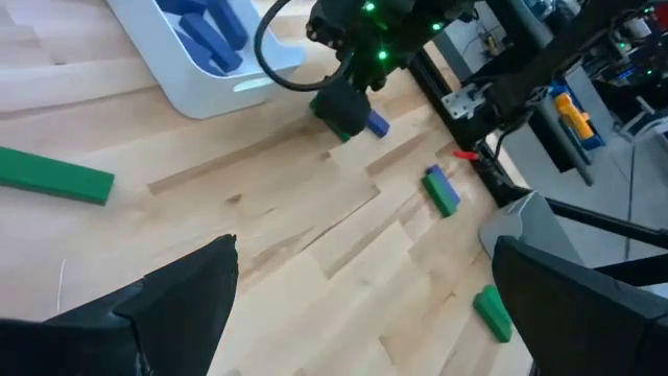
Input: Which direction, as seen by the camera, would carry the blue block @ (195, 26) toward the green block @ (33, 172) rather than away from it: left or right?
Options: right | left
Output: left
Input: When painting this scene from back to front, would the blue block @ (195, 26) be painted after the green block @ (33, 172)?
Options: yes | no
Output: no
Input: Would it be accurate to say the green block @ (33, 172) is farther from the camera than the blue block @ (195, 26)?
Options: yes | no
Output: no
Input: If the green block @ (33, 172) should be pushed away from the blue block @ (195, 26), do the fingers go on its left or right side in the camera image?
Options: right | left
Output: right
